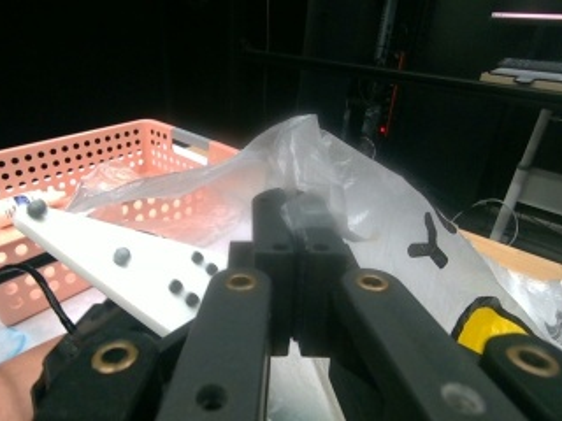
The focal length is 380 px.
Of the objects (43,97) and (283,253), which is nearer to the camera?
(283,253)

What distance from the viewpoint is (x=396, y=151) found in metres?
1.970

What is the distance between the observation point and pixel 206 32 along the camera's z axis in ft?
4.434

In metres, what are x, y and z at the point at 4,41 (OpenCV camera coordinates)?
(-0.667, -0.410, 0.869)

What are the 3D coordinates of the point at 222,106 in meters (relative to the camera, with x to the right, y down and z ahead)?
(-0.234, -0.412, 1.492)

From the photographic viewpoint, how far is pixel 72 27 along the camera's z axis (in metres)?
0.995

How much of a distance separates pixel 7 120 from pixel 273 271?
1125 millimetres

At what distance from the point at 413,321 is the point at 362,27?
195.7 centimetres

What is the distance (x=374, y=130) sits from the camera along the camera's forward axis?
2.000 metres

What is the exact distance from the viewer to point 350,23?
168.6 centimetres

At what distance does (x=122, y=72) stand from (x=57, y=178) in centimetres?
81.6

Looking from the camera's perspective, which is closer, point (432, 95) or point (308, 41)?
point (308, 41)

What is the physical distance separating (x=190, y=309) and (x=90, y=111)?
117.4 cm

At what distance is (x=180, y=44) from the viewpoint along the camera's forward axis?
1.302 m

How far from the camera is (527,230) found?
5.340 feet

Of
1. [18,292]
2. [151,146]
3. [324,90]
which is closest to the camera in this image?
[18,292]

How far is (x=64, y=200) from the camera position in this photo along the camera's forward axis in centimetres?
48.7
